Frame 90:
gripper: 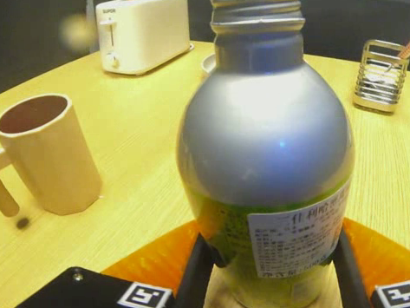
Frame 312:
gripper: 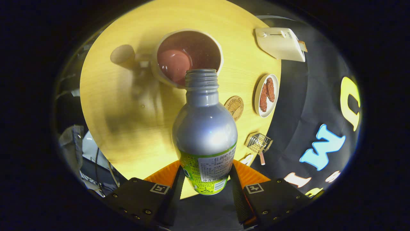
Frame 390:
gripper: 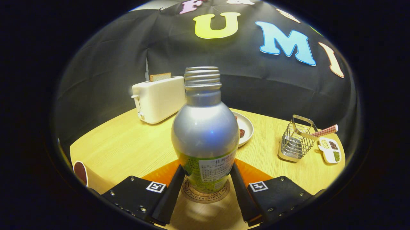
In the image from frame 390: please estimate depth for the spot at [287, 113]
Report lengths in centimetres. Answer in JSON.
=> {"answer_cm": 41}
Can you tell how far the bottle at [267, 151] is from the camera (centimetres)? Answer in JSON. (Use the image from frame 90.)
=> {"answer_cm": 7}
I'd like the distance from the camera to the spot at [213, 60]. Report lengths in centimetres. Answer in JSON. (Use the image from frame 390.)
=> {"answer_cm": 49}
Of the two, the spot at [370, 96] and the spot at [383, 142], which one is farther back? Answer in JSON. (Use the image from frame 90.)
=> {"answer": "spot at [370, 96]"}
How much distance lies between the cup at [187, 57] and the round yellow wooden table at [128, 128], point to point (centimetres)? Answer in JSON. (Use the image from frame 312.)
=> {"answer_cm": 21}
